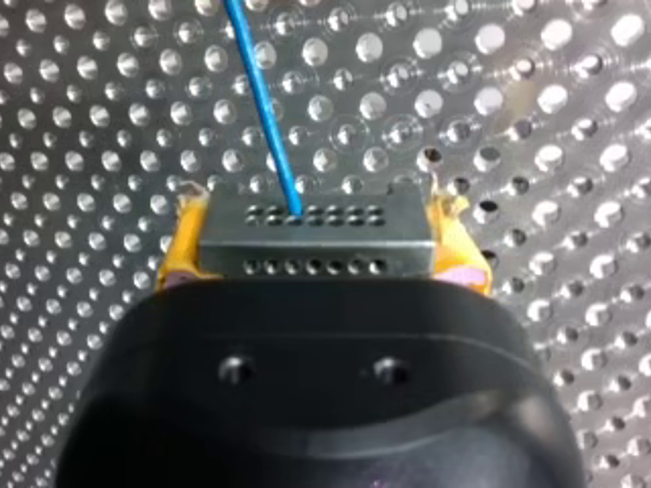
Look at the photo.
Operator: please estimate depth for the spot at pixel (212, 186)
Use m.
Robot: 0.254 meters
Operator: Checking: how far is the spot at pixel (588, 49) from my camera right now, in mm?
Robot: 196 millimeters
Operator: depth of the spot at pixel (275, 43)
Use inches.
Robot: 8.8 inches
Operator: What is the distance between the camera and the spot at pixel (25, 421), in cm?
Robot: 37.2 centimeters
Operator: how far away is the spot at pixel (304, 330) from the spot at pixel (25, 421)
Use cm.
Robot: 35.6 centimeters
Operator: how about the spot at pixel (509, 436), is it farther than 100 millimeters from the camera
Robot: no
